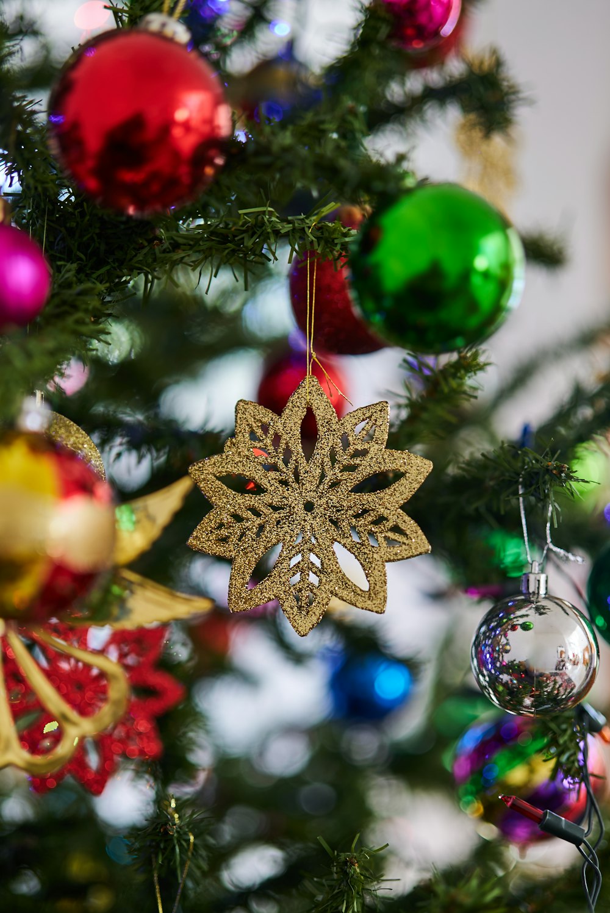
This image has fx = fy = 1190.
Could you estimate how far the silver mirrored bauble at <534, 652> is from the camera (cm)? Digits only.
46.9
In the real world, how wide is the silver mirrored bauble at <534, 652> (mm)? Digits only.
50
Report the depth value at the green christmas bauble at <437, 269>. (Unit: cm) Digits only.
39.7
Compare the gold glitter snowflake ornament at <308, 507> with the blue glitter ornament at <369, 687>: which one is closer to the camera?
gold glitter snowflake ornament
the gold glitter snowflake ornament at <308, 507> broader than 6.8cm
Yes
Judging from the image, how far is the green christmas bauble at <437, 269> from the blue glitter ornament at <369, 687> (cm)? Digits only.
41.3
